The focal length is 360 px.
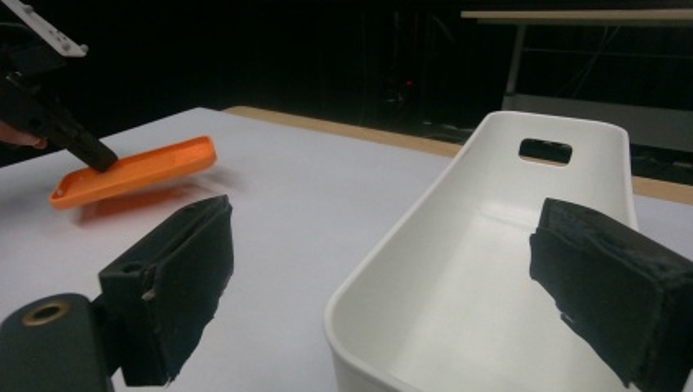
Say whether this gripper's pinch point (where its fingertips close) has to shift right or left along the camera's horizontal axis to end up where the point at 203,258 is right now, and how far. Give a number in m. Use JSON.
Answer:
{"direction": "left", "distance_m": 0.041}

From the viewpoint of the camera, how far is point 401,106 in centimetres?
193.3

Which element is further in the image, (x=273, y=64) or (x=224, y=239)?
(x=273, y=64)

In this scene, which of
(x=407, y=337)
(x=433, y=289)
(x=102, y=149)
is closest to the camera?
(x=407, y=337)

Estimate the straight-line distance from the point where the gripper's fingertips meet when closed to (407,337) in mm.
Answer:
133

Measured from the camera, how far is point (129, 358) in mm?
65

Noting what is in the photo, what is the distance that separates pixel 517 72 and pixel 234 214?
5.024 feet

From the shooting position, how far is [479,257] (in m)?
0.29

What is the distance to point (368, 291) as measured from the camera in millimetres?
146

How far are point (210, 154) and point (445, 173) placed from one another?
25.2cm

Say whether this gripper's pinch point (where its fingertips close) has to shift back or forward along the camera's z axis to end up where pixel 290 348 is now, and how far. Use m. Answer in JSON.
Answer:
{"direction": "forward", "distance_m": 0.108}

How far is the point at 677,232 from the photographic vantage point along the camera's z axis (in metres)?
0.31

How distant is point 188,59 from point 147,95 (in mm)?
215

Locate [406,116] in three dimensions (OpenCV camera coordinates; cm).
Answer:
(34.3, -44.3, 198.6)

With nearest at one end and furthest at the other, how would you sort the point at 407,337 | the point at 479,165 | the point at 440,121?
the point at 407,337
the point at 479,165
the point at 440,121

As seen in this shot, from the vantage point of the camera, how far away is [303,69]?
158.5 cm

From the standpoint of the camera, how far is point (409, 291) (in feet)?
0.66

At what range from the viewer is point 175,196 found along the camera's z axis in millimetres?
390

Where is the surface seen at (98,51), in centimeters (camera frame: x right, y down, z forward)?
(-72.0, -42.3, 102.8)

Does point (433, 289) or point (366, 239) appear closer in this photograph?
point (433, 289)

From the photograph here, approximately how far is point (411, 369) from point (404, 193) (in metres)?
0.20

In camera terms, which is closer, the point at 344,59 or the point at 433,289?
the point at 433,289

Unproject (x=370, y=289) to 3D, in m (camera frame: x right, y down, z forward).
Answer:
(0.011, 0.039, 0.148)

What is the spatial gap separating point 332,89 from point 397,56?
0.58 metres

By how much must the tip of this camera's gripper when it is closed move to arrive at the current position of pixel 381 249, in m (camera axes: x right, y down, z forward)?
(0.006, 0.014, 0.036)

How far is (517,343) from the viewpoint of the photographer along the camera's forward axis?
21.7 cm

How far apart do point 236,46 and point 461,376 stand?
156.6 cm
